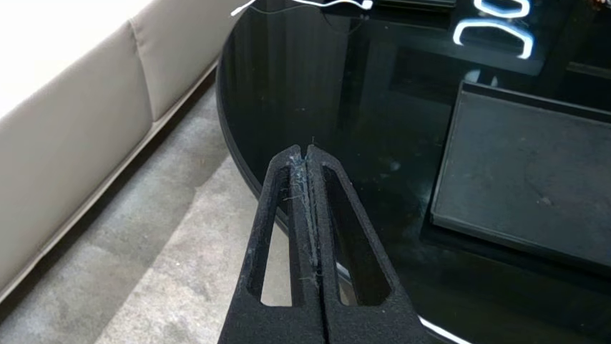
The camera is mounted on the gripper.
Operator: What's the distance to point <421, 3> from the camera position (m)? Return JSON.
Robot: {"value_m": 0.826}
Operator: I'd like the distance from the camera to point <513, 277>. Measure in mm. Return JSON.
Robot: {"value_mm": 450}
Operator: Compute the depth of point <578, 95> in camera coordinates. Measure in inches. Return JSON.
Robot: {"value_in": 26.3}
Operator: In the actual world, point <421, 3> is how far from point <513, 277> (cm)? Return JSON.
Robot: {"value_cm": 54.0}
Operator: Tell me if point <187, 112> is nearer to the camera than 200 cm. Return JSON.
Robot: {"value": true}
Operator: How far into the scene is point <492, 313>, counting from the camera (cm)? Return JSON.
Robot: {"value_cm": 42.2}
